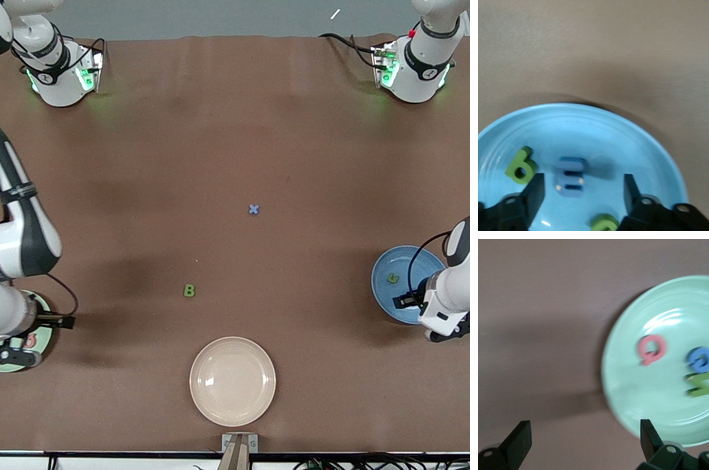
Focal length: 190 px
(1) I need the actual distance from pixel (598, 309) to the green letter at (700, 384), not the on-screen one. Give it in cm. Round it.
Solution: From pixel (598, 309) to the green letter at (700, 384) it is 16 cm.
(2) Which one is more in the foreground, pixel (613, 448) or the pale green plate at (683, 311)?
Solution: Of the pale green plate at (683, 311) and pixel (613, 448), the one nearer the lens is the pale green plate at (683, 311).
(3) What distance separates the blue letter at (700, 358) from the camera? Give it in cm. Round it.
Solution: The estimated depth of the blue letter at (700, 358) from the camera is 22 cm.
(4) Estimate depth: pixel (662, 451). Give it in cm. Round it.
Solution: Pixel (662, 451) lies at roughly 10 cm from the camera.
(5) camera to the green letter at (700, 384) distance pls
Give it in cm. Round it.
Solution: Looking through the camera, the green letter at (700, 384) is about 23 cm away.
